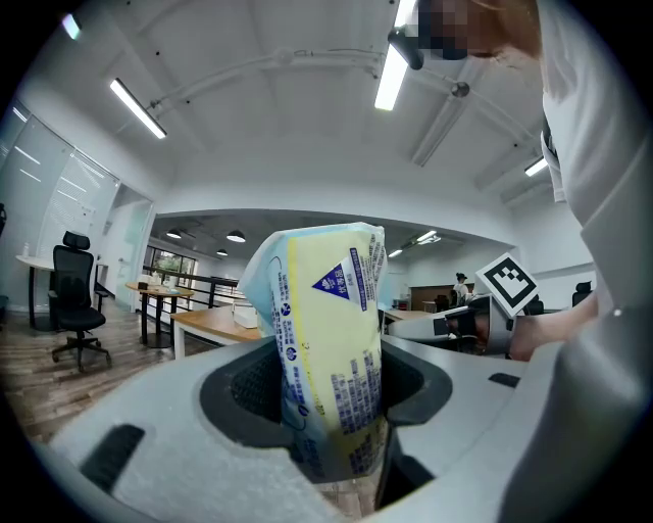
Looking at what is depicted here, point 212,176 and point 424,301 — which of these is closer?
point 212,176

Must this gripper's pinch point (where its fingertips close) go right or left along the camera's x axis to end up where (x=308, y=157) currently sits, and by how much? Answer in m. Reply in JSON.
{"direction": "left", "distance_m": 0.321}

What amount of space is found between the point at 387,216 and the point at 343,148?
4.986 feet

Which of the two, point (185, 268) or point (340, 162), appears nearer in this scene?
point (340, 162)

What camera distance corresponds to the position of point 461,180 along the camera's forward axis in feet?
7.79

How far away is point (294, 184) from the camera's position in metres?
2.33

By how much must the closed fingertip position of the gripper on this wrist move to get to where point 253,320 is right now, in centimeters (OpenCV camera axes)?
(-46.6, 31.7, 77.4)

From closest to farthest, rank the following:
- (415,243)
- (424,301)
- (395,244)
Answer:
(415,243)
(424,301)
(395,244)

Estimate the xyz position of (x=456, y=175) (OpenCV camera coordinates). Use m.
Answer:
(2.707, -1.798, 2.386)

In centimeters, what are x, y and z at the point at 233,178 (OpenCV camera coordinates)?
(-171.9, -154.0, 239.1)

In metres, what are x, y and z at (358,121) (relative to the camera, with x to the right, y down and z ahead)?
(0.539, -2.347, 2.016)

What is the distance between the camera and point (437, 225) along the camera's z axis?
2194 mm

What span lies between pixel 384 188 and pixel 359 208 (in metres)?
0.62

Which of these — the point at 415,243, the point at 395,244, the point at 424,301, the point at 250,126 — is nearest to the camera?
the point at 250,126

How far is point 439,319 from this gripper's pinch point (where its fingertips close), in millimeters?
119

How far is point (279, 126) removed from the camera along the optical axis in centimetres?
223.9

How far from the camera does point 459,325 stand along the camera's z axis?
126 mm

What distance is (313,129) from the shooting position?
2.29m

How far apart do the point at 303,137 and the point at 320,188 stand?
1284mm

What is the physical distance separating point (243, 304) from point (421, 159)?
3518 mm

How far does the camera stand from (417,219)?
2.21 m

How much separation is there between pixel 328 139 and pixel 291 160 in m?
0.84

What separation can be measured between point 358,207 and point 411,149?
1.71 m

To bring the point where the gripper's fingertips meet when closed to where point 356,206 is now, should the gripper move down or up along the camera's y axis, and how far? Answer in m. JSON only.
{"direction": "up", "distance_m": 0.886}

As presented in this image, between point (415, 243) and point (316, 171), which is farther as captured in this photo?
point (415, 243)

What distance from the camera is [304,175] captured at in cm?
236.3

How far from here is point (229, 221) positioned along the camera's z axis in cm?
533.1
